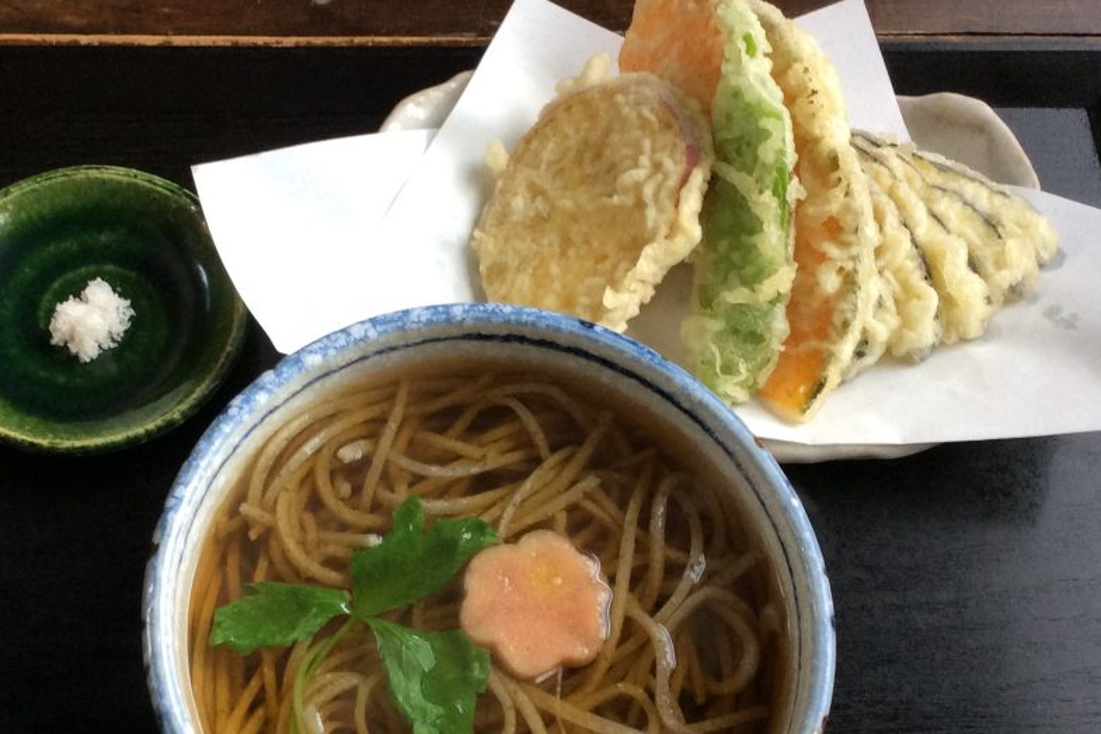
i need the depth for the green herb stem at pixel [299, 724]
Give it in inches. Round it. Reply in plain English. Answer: The estimated depth of the green herb stem at pixel [299, 724] from the camera is 14 in.
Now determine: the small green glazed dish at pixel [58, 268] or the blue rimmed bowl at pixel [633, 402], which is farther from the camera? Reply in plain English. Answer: Out of the small green glazed dish at pixel [58, 268] and the blue rimmed bowl at pixel [633, 402], the one further from the camera is the small green glazed dish.
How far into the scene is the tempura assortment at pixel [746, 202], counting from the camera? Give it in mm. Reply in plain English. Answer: The tempura assortment at pixel [746, 202] lies at roughly 421 mm from the camera.
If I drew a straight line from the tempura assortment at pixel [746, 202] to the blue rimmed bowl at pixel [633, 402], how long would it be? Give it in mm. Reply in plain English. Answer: The tempura assortment at pixel [746, 202] and the blue rimmed bowl at pixel [633, 402] are 77 mm apart.
